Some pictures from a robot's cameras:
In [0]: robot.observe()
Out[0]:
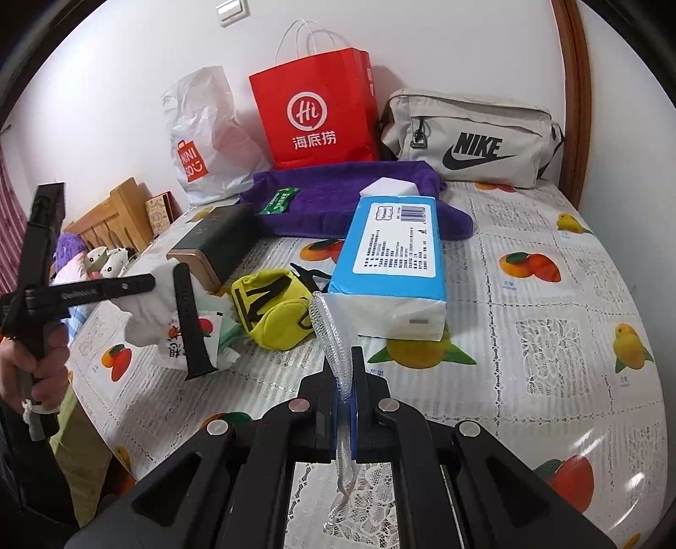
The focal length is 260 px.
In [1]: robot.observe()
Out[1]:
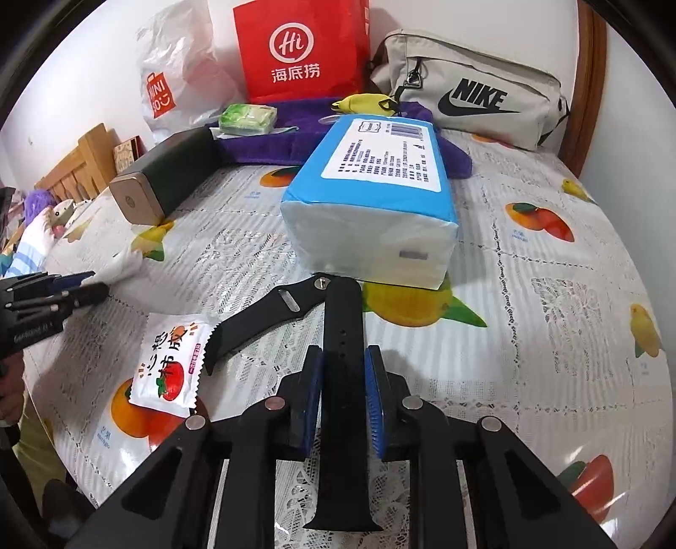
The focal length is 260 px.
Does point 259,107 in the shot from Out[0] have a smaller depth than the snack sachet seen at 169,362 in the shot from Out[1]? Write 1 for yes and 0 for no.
0

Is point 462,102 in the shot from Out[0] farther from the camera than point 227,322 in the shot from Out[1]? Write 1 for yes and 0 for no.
1

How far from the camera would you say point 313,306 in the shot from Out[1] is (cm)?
14.7

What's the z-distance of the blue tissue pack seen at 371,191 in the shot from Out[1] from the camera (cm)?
12.0

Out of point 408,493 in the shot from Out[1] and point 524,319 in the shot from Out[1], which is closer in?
point 408,493 in the shot from Out[1]

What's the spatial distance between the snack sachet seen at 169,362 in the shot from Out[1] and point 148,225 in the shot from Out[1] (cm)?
19.2

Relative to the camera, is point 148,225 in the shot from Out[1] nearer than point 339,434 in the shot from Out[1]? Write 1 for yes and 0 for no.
0

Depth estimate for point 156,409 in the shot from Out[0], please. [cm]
19.2

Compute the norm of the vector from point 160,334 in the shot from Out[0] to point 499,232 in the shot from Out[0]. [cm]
42.4

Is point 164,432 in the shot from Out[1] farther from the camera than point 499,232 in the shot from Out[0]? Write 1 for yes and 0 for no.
0

